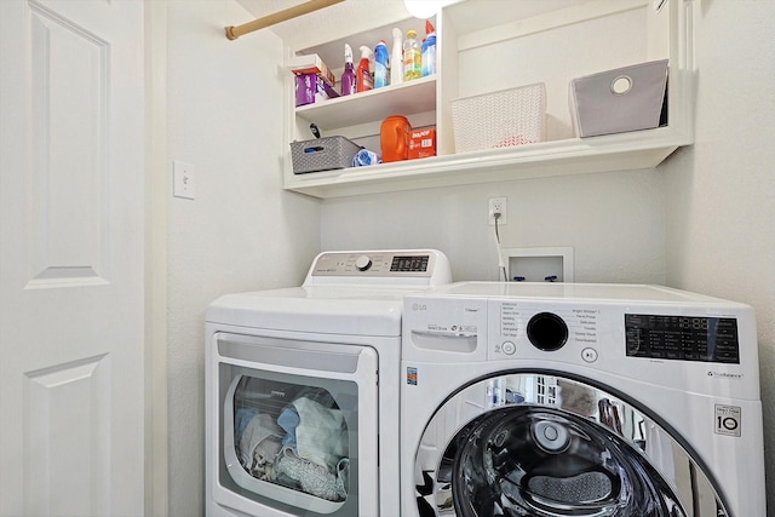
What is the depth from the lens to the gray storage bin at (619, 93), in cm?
104.7
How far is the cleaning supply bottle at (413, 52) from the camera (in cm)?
146.2
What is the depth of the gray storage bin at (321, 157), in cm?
152.6
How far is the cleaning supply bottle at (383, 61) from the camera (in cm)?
153.1
